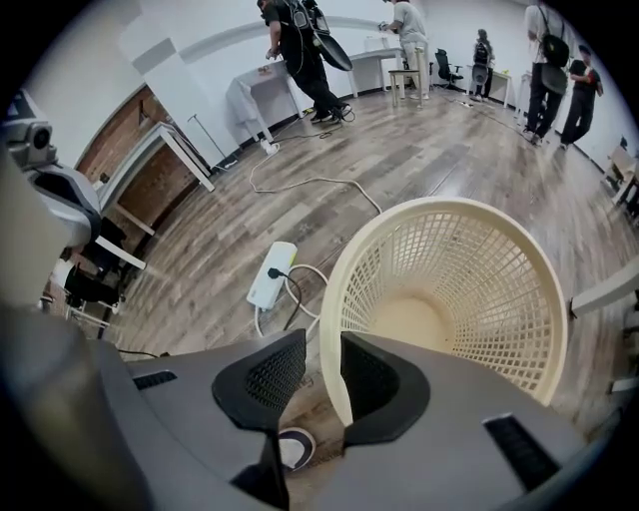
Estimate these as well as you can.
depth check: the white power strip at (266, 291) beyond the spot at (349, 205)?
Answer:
No.
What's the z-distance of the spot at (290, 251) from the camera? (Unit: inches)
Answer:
About 19.2 in from the camera.
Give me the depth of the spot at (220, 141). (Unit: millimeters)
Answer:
Estimated at 1250 mm.
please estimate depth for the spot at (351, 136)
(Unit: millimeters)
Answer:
875 mm or so.
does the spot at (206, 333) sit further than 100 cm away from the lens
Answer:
No.
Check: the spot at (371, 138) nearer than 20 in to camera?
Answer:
No.
